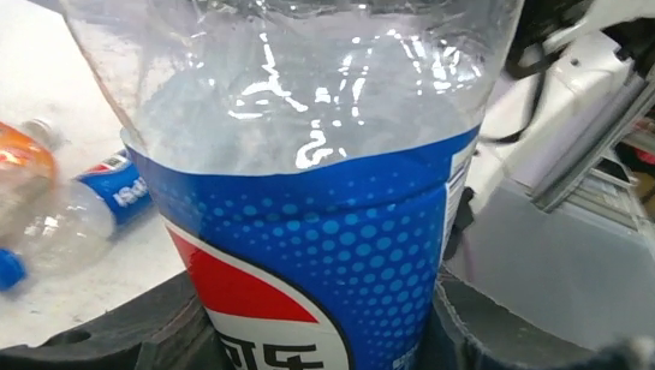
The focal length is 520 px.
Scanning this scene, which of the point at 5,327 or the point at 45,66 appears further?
the point at 45,66

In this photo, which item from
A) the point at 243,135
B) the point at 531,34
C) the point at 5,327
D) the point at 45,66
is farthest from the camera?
the point at 45,66

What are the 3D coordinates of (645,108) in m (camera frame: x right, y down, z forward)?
(0.440, -0.105, 0.695)

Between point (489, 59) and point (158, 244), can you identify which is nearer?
point (489, 59)

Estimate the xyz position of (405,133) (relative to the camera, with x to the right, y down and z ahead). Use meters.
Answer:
(0.012, -0.008, 0.078)

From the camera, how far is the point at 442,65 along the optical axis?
0.264 ft

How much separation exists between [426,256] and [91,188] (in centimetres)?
41.9

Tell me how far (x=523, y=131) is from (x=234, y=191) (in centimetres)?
41.5

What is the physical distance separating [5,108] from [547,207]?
2.410ft

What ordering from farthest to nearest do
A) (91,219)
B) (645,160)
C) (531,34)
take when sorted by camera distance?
(645,160) → (91,219) → (531,34)

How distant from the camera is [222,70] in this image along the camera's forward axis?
0.251 feet

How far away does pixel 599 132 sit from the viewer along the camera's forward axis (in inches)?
29.41

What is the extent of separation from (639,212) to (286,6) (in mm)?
1032

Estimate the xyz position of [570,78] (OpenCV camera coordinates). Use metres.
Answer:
(0.210, -0.092, 0.439)

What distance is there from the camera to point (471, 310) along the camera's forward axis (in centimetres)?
8.7

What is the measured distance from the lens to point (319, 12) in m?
0.08

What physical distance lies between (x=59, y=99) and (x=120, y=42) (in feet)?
1.90

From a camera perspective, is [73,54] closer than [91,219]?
No

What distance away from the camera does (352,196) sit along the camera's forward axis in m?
0.08

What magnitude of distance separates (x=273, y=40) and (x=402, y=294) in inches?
1.82

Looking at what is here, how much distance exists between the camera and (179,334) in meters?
0.08

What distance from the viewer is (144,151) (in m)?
0.08

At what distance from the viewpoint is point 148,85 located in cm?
7.8
